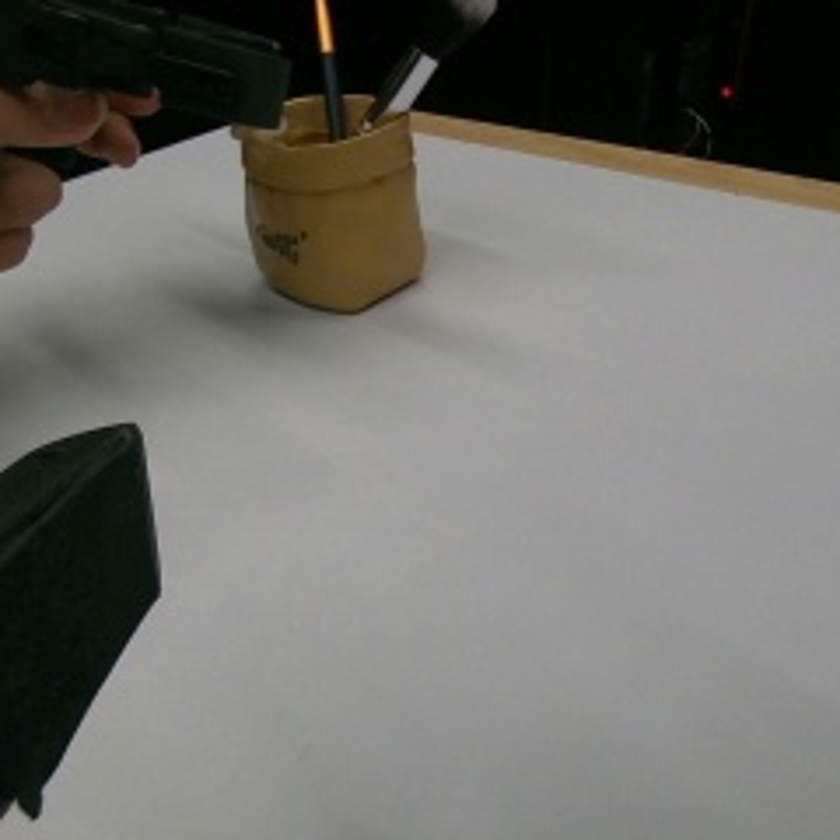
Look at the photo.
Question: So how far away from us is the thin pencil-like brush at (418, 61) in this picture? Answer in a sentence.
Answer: In camera coordinates, the thin pencil-like brush at (418, 61) has a depth of 30.7 centimeters.

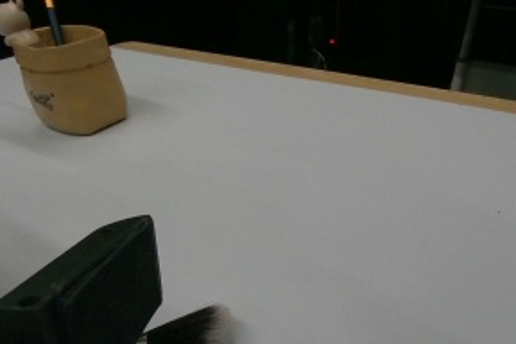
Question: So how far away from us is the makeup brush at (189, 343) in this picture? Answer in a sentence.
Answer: In camera coordinates, the makeup brush at (189, 343) has a depth of 16.1 centimeters.

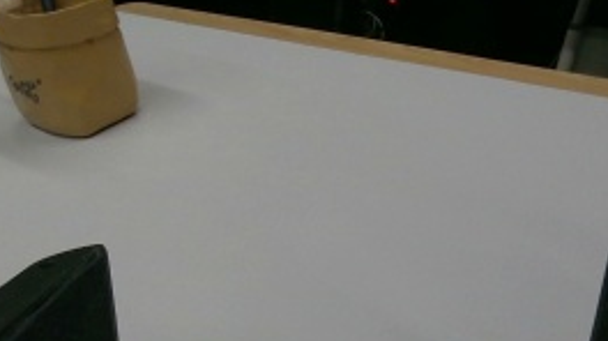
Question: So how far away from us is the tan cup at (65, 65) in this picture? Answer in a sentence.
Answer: In camera coordinates, the tan cup at (65, 65) has a depth of 29.3 centimeters.

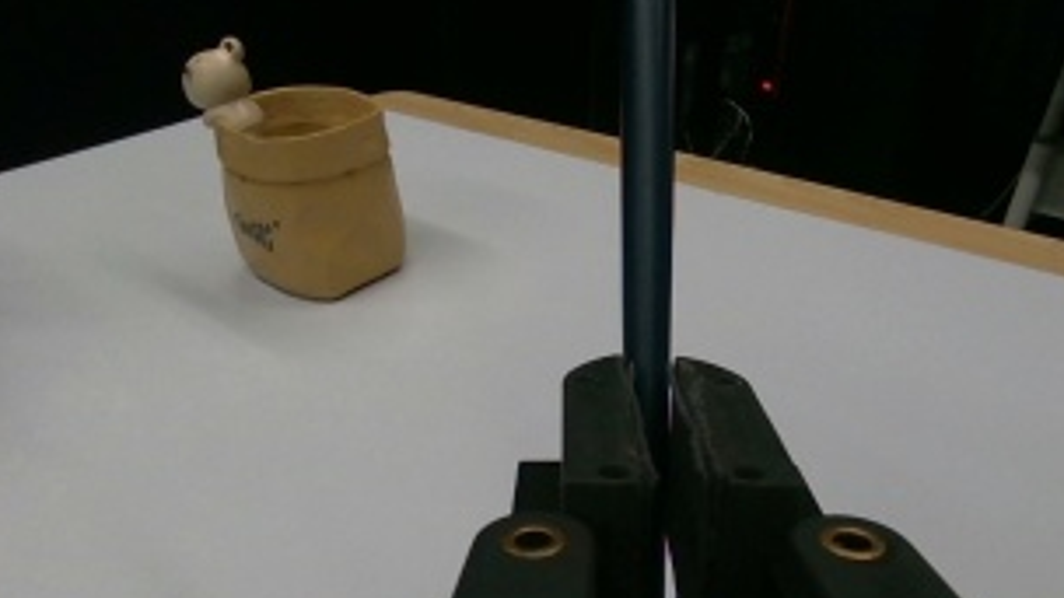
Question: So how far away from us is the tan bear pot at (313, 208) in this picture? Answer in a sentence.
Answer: In camera coordinates, the tan bear pot at (313, 208) has a depth of 32.5 centimeters.

